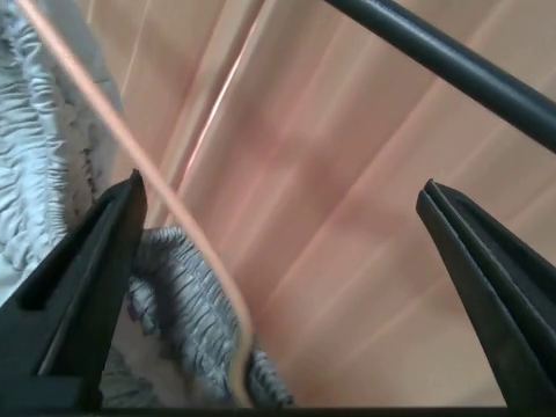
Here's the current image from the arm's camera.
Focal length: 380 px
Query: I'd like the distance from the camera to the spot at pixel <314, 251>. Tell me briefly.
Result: About 0.652 meters from the camera.
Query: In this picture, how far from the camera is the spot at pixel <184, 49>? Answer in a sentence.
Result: I'd say 0.607 meters.
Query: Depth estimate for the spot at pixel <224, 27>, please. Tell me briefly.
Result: Close to 0.562 meters.
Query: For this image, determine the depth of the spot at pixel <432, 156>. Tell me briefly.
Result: Somewhere near 0.501 meters.
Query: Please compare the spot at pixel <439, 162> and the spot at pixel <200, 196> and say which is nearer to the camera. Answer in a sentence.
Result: The spot at pixel <439, 162> is nearer.
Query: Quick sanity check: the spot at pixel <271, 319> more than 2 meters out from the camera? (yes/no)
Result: no
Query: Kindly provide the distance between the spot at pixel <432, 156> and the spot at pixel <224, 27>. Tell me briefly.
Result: roughly 0.355 meters
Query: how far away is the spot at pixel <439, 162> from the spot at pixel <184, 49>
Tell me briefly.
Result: 0.427 meters or so.
